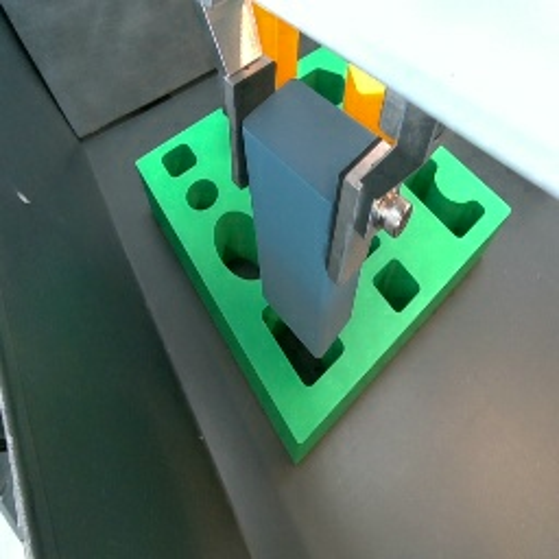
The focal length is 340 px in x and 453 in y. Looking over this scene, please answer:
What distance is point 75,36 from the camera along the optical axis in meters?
0.37

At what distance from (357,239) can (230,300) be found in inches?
5.30

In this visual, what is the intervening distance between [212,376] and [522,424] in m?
0.24

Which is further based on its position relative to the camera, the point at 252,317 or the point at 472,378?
the point at 472,378

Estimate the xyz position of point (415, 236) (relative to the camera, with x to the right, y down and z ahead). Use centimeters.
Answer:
(11.2, -2.6, 26.7)

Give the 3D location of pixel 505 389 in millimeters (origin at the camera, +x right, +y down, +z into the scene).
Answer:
(184, 64, 268)

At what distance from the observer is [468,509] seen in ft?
0.77

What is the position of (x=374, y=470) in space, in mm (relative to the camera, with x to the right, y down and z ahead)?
(73, 102, 245)

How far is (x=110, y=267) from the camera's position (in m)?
0.27

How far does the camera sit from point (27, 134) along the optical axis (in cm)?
25.7

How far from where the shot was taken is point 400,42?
6.9cm

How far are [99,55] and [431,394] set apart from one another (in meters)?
0.42

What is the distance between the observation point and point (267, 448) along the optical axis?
251 millimetres

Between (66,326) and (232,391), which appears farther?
(232,391)

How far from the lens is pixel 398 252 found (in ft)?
0.85

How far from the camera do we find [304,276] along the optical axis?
167 mm

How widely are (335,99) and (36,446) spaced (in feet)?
1.16

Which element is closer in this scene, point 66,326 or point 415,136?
point 415,136

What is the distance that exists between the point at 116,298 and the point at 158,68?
0.25 m

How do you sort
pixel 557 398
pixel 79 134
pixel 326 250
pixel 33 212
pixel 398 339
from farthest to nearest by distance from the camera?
pixel 79 134 > pixel 557 398 > pixel 398 339 > pixel 33 212 > pixel 326 250

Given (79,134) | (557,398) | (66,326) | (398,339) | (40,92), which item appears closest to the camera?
(66,326)

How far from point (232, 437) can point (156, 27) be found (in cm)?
35.8

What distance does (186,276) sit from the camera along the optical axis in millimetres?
313
